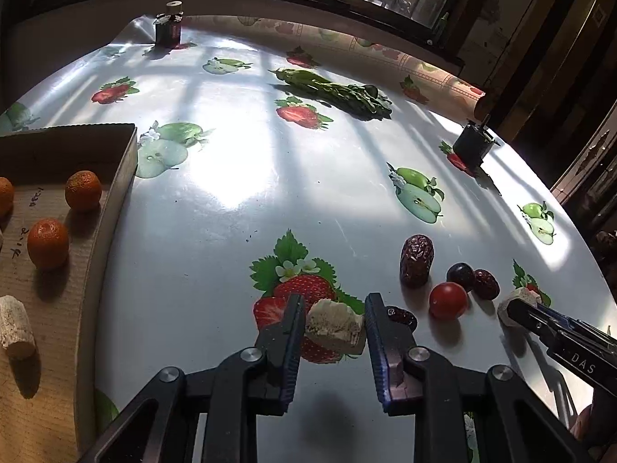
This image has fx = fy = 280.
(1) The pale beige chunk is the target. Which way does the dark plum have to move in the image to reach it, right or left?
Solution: Left
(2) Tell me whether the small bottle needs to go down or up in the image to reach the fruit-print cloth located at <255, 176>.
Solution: Down
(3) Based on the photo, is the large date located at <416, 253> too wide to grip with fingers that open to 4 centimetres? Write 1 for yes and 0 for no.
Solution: 0
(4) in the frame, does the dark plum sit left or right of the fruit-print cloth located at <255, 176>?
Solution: Right
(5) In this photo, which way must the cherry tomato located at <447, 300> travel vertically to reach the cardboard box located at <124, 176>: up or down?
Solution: Up
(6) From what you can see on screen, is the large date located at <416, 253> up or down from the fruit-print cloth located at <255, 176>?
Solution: Down
